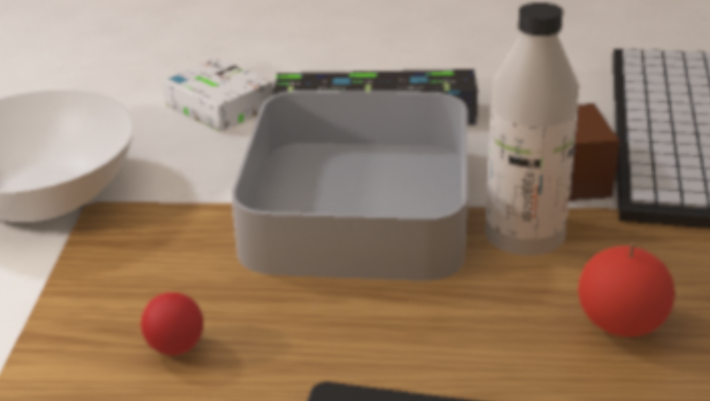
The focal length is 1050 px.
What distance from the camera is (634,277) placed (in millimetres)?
690

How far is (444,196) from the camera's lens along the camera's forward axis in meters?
0.867

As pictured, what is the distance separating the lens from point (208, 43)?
115.3cm

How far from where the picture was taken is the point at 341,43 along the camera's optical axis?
114.2cm

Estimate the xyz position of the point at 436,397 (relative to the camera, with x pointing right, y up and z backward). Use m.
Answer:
(0.050, -0.122, -0.662)

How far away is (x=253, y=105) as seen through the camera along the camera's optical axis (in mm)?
995

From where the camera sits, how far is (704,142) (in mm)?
905

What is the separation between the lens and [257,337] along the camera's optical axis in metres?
0.725

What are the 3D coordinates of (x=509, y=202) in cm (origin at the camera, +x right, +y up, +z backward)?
(11.2, -0.1, -78.2)

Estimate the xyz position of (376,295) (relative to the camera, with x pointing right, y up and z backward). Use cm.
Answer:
(1.5, -6.8, -76.3)

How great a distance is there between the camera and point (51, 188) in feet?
2.598

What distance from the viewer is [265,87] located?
998 mm
